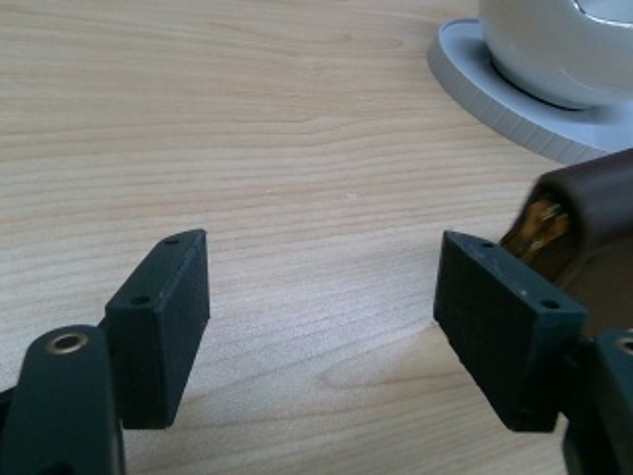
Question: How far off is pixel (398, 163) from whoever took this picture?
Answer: Estimated at 8.6 inches.

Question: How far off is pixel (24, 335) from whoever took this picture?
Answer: Estimated at 4.5 inches.

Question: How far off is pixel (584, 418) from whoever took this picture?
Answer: Estimated at 2.6 inches.

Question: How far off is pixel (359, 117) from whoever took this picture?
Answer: Estimated at 9.3 inches.

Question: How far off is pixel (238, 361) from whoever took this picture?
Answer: Estimated at 5.1 inches.

